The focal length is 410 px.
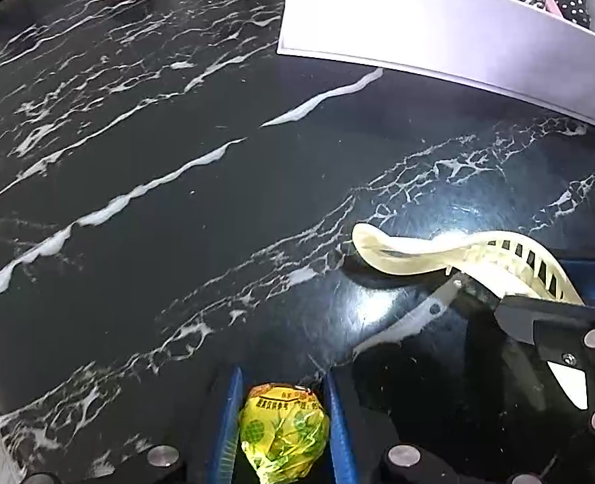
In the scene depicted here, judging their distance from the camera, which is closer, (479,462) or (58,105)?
(479,462)

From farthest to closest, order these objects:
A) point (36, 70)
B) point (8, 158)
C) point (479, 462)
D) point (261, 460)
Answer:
point (36, 70) → point (8, 158) → point (479, 462) → point (261, 460)

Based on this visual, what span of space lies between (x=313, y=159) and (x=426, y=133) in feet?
0.175

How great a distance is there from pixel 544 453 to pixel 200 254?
154mm

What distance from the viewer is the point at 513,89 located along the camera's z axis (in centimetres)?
18.0

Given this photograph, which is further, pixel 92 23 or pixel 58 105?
pixel 92 23

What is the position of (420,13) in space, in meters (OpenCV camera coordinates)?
(0.052, -0.096, 0.149)

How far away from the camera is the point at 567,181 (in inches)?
6.70

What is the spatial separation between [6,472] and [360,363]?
14.2 cm

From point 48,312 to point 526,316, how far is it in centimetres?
17.0

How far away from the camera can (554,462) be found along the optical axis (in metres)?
0.123

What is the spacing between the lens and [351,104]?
0.174 meters

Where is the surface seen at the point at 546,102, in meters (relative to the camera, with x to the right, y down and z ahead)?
(0.133, -0.076, 0.182)

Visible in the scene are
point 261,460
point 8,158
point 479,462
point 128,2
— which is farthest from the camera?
point 128,2

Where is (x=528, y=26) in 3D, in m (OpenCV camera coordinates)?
(0.100, -0.094, 0.140)

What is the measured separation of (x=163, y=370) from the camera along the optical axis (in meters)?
0.129

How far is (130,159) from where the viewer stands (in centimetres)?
15.8

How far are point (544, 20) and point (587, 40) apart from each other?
0.083ft

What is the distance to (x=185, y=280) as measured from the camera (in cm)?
14.1

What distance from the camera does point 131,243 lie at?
0.145 metres

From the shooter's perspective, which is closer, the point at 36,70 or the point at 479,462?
the point at 479,462

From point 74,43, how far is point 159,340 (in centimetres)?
17.0

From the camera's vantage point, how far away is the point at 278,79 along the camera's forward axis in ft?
0.580
